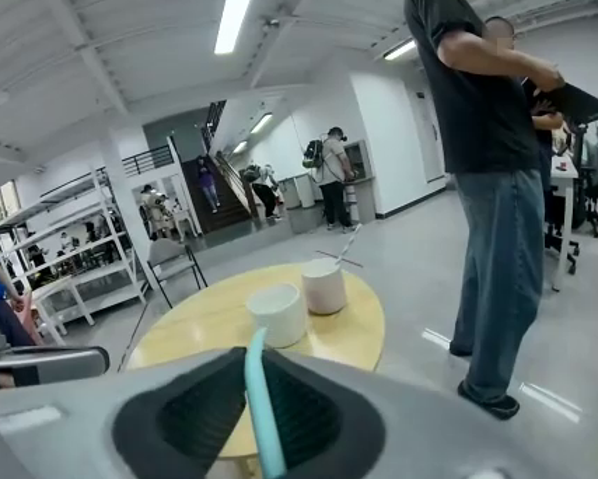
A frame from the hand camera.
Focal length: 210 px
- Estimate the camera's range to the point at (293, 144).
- Maybe 5.108 m.
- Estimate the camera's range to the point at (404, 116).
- Maybe 3.740 m.
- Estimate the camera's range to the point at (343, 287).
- Maybe 0.440 m.
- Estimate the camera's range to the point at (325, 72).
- Maybe 3.440 m.
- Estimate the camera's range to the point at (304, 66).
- Maybe 3.437 m.
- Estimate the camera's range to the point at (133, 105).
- Maybe 2.410 m.
